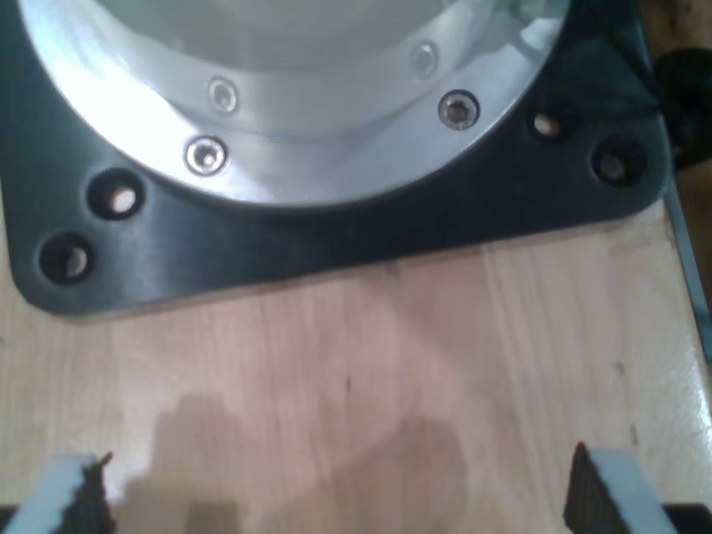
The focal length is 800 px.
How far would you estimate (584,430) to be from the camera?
0.174 m

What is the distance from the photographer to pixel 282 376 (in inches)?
6.94

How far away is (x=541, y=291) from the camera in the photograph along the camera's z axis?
17.7 centimetres

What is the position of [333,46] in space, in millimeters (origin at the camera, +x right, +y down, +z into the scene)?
(-4, -36, 133)

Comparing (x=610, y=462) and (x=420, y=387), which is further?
(x=420, y=387)

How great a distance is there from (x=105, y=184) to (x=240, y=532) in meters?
0.081

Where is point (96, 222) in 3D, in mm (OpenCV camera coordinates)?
(-57, -10, 176)

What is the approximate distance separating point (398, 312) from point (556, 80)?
62 millimetres

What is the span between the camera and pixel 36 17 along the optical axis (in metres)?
0.171

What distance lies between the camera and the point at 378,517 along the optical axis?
0.172 metres

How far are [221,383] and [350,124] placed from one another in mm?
63

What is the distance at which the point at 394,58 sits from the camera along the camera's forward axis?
14.6 cm

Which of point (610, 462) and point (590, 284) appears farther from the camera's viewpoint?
point (590, 284)

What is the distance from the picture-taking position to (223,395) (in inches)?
6.94

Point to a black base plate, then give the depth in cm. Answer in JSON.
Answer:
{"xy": [333, 215], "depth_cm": 17.5}

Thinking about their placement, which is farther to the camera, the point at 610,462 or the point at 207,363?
the point at 207,363

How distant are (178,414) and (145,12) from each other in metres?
0.088

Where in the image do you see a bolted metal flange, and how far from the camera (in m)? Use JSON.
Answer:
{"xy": [333, 117], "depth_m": 0.160}

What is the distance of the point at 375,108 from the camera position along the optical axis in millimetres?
161
